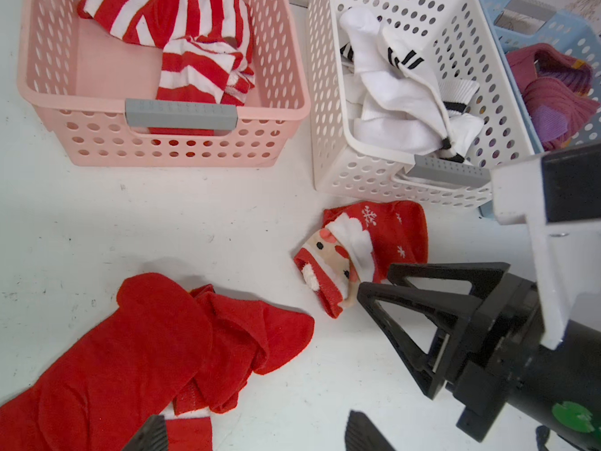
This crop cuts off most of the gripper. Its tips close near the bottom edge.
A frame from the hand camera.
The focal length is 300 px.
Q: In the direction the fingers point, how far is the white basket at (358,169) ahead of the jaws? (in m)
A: 0.224 m forward.
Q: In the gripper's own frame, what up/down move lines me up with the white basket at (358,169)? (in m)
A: Move the gripper 0.030 m up.
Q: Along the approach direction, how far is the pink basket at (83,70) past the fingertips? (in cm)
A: 29.2 cm ahead.
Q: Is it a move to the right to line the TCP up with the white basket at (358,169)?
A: yes
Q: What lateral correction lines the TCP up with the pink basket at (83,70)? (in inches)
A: Maybe 7.0 in to the left.
